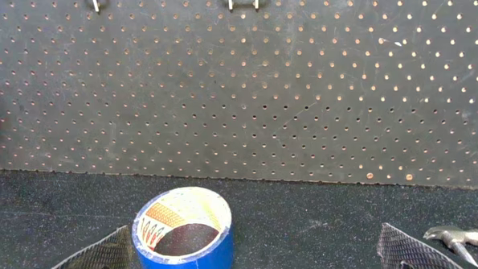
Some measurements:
From which side should air be blown at the pegboard at pixel (332, 91) to move it away from the photo's middle, left or right?
A: right
B: left
B
To widen the gap between the tape roll at pixel (186, 256) and the hammer at pixel (454, 236) by moving only the tape roll at pixel (186, 256), should it be shoved right or left in the image?
A: right
B: left
B
In the camera view, which side of the hammer at pixel (454, 236), left or right, faces away from the gripper?
A: right
B: left
A
Were the tape roll at pixel (186, 256) moved across to the gripper's other side, would it appear left of the gripper in the image?
A: yes
B: no
B
